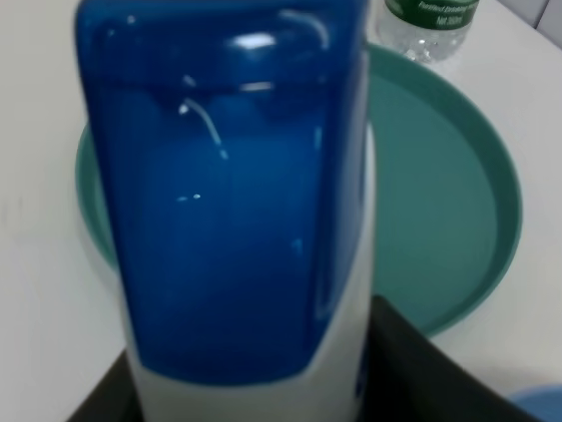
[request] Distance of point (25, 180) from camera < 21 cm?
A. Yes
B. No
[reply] B
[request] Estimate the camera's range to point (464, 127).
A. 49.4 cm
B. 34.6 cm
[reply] B
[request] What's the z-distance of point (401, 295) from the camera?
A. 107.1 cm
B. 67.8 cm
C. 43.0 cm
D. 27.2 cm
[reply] D
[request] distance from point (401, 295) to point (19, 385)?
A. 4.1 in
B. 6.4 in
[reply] B
